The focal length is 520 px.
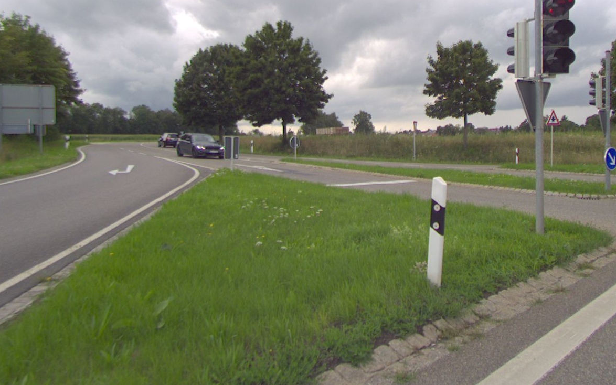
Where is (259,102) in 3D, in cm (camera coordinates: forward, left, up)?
(4236, 394, 713)

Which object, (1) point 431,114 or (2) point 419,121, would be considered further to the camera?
(1) point 431,114

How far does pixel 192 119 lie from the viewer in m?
61.4

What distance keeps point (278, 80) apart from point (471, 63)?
15.1 meters

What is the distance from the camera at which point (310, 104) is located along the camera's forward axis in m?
43.0

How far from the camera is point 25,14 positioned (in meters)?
50.3

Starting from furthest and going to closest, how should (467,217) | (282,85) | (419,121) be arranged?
(282,85) > (419,121) > (467,217)

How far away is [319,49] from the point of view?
45770 mm

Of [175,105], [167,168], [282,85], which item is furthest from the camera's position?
[175,105]

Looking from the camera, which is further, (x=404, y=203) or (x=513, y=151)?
(x=513, y=151)

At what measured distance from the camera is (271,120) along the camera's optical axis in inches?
1726

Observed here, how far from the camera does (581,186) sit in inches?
540

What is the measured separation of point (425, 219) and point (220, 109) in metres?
51.1

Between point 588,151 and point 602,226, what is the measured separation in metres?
34.2

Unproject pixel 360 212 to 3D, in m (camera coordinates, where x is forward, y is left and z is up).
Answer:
(8.83, -0.89, -0.31)

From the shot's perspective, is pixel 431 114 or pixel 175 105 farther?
pixel 175 105

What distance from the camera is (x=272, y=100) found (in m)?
41.9

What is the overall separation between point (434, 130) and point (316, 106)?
9.87 meters

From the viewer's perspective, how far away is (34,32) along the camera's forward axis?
49610 mm

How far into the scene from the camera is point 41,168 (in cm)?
1977

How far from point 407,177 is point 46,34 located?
52787 mm

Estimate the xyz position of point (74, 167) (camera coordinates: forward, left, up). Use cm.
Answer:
(2013, 873, 94)

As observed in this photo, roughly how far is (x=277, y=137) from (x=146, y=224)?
136 ft
